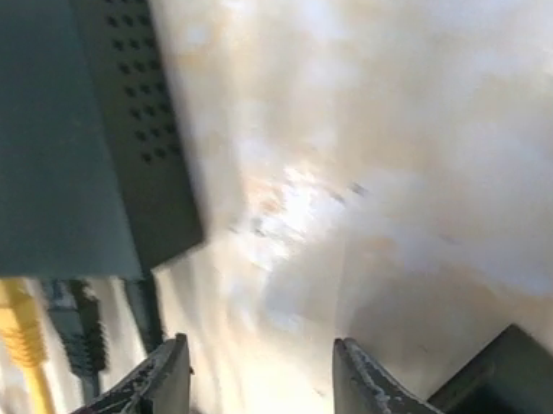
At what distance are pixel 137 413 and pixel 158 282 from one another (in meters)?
0.08

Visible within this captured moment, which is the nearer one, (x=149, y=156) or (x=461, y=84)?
(x=461, y=84)

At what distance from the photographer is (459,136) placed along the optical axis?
0.12 metres

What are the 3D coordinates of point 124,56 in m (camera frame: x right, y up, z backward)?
(-0.034, 0.033, -0.141)

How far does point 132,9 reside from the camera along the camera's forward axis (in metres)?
0.14

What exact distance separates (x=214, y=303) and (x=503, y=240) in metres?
0.08

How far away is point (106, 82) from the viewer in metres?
0.14

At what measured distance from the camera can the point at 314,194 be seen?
0.466 ft

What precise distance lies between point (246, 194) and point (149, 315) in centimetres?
4.3

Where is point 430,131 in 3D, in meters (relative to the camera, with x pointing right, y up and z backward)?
(0.031, 0.015, -0.125)

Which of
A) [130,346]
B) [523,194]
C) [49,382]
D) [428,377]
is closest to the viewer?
[523,194]

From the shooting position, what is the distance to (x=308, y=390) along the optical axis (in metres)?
0.16

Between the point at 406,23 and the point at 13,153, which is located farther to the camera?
the point at 13,153

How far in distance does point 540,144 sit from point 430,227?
27 mm

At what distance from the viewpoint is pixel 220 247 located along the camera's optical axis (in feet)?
0.52

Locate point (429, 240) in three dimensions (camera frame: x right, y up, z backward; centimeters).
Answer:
(3.2, -0.7, -13.1)

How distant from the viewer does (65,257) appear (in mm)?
154

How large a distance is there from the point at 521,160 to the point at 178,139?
8.0cm

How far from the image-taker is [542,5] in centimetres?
11.0

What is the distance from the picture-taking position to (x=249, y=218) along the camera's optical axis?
0.15 metres

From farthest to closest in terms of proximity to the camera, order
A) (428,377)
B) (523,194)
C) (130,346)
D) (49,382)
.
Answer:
(49,382) → (130,346) → (428,377) → (523,194)

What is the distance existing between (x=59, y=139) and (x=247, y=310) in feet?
0.20

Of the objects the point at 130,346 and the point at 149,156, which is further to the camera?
the point at 130,346
